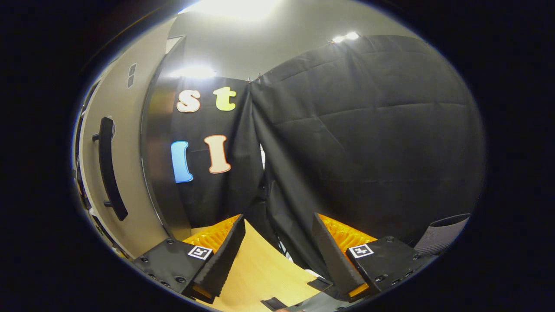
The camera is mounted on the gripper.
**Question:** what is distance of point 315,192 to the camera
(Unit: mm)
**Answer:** 662 mm, roughly.

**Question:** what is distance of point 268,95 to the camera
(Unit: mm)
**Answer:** I'd say 903 mm.

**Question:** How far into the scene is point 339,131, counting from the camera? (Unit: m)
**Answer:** Its depth is about 0.552 m.

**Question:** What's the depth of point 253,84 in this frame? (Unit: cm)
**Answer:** 107.2 cm.

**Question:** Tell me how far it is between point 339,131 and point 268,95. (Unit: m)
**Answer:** 0.621 m or so.

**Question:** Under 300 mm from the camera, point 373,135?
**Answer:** No.

